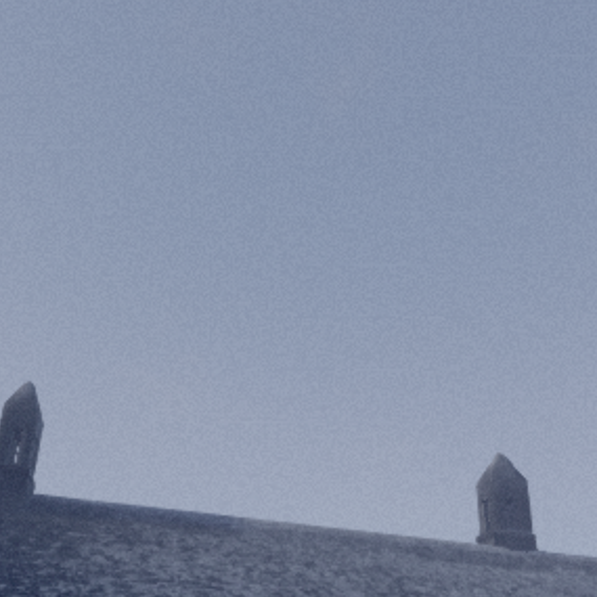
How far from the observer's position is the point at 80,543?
62.5 feet

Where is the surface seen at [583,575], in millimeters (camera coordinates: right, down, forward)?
(10981, 10979, 24873)

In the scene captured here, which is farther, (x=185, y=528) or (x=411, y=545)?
(x=411, y=545)

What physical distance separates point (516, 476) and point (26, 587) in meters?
19.6

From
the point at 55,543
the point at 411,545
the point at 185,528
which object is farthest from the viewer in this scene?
the point at 411,545

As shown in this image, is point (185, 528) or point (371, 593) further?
point (185, 528)

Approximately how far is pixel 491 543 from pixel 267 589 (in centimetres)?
1089

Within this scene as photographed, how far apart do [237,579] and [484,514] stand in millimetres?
12240

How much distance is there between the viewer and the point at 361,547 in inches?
906

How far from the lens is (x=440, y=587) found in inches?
838

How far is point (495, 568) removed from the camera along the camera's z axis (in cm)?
2374

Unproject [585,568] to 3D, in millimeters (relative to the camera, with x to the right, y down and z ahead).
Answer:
(11213, 10892, 25278)

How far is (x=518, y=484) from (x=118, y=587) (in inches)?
673

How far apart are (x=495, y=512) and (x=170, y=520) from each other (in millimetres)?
12993

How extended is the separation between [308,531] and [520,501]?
9204 mm

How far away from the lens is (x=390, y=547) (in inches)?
926

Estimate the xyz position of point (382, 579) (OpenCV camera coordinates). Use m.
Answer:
(2.79, 9.55, 20.96)

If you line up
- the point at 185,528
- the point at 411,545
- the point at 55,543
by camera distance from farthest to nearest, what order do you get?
the point at 411,545, the point at 185,528, the point at 55,543

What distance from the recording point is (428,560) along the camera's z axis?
23.2 m

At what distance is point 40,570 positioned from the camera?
17.3 m

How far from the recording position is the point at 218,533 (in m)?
21.7

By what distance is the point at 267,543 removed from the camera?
71.2 ft
